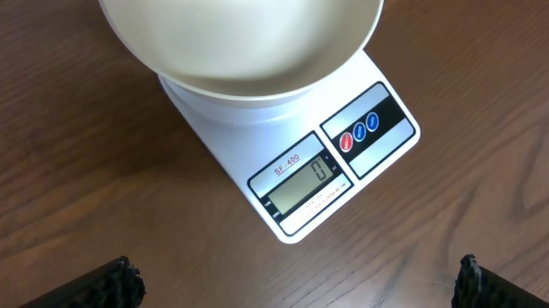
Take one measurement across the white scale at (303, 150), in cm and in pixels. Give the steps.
Physical span: about 15.0 cm
Edges: (222, 165), (365, 55)
Span in pixels = sqrt((365 - 222)^2 + (165 - 55)^2) = 180 px
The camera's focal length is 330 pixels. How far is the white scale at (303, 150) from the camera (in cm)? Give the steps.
Distance from the camera = focal length * physical span / span in pixels = 330 * 15.0 / 180 = 27.5 cm
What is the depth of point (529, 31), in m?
0.334
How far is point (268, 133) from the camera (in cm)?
25.8
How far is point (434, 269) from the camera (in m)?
0.280
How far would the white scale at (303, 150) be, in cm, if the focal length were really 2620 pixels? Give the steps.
Distance from the camera = focal length * physical span / span in pixels = 2620 * 15.0 / 180 = 218.3 cm
